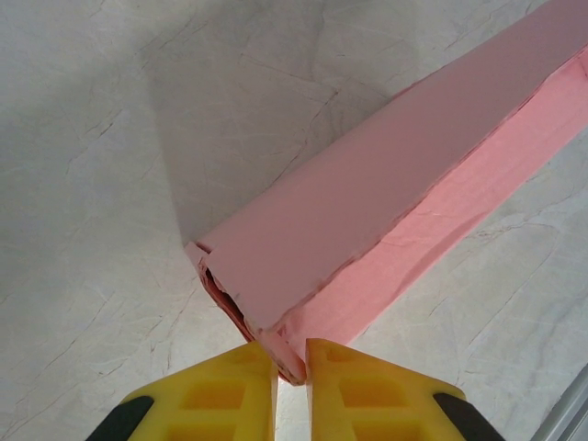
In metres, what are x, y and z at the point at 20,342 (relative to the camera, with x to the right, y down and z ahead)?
(-0.121, 0.055, 0.161)

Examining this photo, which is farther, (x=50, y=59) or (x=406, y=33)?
(x=406, y=33)

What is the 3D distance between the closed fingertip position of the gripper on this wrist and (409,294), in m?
0.154

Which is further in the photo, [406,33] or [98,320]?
[406,33]

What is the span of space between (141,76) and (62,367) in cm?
14.5

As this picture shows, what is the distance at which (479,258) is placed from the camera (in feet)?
0.803

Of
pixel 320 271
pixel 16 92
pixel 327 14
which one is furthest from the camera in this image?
pixel 327 14

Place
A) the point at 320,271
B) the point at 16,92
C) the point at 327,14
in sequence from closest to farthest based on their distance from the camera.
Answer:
1. the point at 320,271
2. the point at 16,92
3. the point at 327,14

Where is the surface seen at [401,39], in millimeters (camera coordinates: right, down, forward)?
(72, -115, 227)

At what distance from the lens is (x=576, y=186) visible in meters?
0.275

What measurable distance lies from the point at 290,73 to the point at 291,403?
0.186 meters

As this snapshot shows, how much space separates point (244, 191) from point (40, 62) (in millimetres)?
112

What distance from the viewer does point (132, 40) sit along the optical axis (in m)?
0.178

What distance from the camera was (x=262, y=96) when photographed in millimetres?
198

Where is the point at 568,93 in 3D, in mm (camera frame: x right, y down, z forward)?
(97, -45, 124)

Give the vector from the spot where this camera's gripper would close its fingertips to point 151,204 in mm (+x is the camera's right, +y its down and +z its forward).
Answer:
(-69, -44, 87)

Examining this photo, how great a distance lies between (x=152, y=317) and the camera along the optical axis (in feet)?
0.588

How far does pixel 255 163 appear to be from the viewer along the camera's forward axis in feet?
0.645

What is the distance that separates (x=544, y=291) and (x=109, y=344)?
0.951 ft

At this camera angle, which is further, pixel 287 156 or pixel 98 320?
pixel 287 156

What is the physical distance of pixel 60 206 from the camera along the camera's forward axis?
0.548 ft

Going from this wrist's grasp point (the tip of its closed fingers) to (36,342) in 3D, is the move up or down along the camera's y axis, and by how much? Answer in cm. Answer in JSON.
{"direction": "down", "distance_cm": 2.0}

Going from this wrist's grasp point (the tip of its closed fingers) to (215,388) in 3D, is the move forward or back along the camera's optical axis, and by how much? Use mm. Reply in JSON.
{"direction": "back", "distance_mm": 22}

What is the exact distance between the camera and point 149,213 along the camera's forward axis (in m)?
0.179

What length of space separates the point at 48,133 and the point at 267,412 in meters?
0.167

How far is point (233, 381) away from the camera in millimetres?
70

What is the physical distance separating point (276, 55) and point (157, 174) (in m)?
0.093
